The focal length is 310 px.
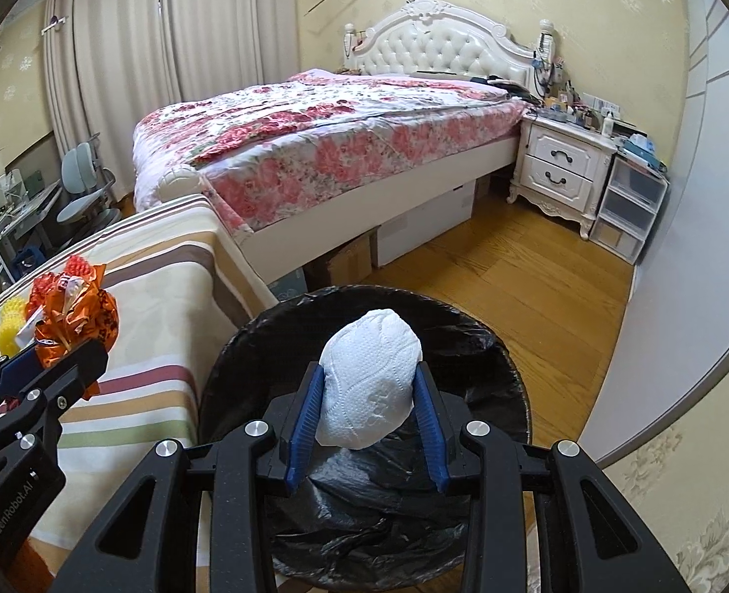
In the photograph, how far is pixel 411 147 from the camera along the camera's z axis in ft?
2.935

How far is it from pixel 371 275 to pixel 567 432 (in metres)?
0.883

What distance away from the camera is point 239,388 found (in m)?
0.260

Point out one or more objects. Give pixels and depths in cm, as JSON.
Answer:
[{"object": "bed", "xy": [329, 119], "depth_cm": 72.2}, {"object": "wooden floor", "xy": [531, 283], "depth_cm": 111.1}, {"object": "white nightstand", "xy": [561, 169], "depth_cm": 123.5}]

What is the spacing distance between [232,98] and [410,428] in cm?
216.5

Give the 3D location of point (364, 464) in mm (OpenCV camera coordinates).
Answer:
(0, 174, 284)

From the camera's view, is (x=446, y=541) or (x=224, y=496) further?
(x=446, y=541)

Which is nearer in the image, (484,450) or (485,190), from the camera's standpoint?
(484,450)

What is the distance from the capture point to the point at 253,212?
662 millimetres

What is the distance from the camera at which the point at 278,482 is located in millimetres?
62

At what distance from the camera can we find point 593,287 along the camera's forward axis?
107.5 centimetres

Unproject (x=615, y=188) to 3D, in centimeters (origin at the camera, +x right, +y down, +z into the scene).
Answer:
(126.0, -54.2, 107.9)

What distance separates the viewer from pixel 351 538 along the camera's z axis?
0.177m

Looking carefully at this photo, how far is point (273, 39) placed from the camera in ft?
6.924

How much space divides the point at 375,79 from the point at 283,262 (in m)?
1.431

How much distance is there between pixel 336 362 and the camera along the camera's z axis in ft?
0.377

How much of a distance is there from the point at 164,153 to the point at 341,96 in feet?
2.110

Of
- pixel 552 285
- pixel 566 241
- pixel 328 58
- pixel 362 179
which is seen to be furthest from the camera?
pixel 328 58
